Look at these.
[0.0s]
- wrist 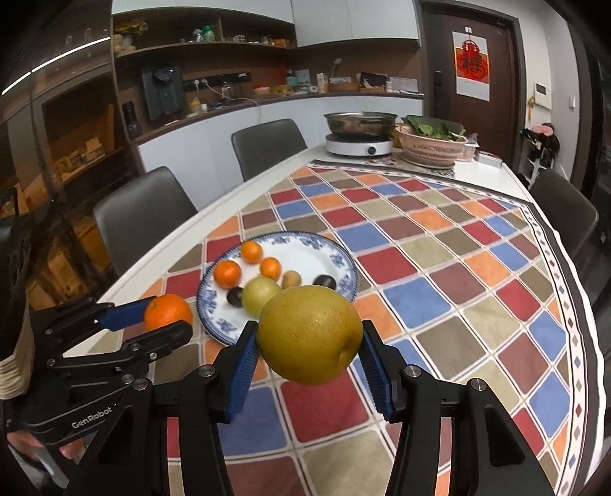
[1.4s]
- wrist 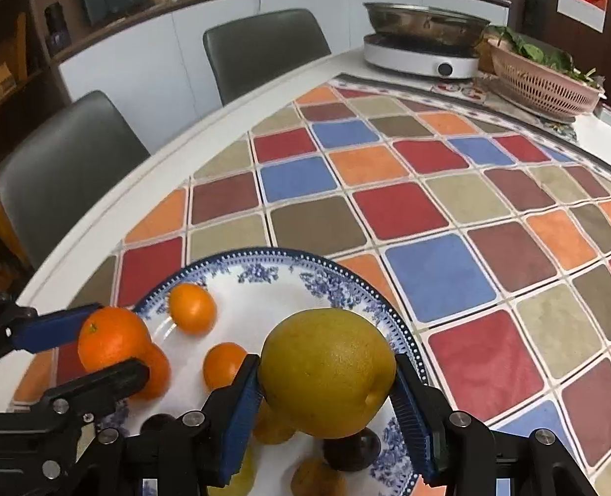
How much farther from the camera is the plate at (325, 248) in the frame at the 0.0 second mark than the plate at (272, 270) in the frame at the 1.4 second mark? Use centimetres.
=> 13.6
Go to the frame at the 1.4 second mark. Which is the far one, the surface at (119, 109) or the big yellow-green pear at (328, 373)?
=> surface at (119, 109)
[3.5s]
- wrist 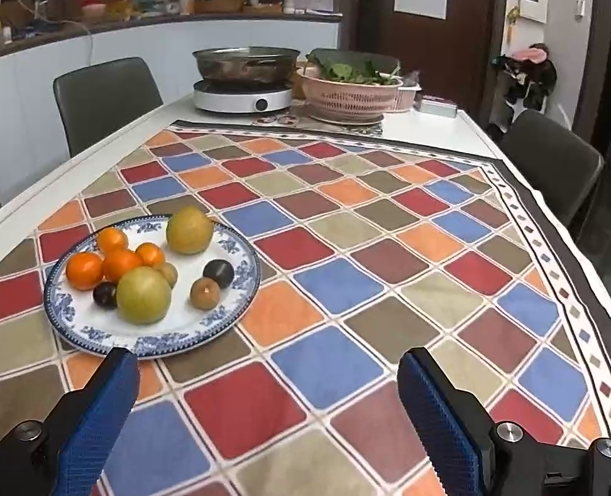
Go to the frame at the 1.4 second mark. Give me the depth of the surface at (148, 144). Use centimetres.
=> 85.3
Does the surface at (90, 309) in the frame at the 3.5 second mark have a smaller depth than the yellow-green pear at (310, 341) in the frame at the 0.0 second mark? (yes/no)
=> No.
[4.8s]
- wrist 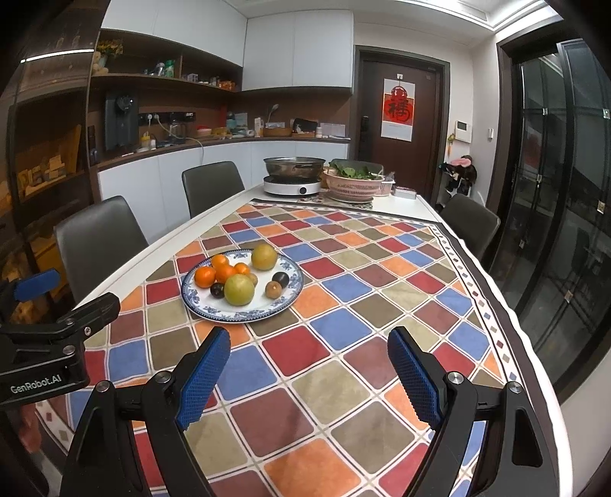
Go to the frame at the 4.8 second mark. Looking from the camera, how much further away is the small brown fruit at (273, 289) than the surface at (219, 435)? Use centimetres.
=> 18.8
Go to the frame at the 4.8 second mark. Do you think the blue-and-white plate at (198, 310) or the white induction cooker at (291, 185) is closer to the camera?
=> blue-and-white plate
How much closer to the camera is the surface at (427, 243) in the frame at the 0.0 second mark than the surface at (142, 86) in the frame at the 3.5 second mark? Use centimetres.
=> 66.9
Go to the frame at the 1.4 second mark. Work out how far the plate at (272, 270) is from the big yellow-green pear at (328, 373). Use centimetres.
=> 13.2
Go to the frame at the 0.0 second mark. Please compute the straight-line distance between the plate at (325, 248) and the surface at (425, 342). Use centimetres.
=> 19.5
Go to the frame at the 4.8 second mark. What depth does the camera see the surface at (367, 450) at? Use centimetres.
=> 17.6
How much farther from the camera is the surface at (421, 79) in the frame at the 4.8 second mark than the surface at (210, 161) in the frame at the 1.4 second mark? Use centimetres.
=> 132.6
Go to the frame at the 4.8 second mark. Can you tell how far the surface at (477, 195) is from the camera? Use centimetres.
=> 167.9
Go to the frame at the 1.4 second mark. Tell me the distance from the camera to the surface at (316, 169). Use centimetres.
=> 31.1
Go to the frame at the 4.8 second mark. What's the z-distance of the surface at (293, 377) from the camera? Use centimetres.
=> 25.6
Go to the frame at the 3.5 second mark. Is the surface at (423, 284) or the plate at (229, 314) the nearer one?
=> plate at (229, 314)
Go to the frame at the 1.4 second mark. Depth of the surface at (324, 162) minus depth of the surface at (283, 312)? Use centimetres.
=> 11.9
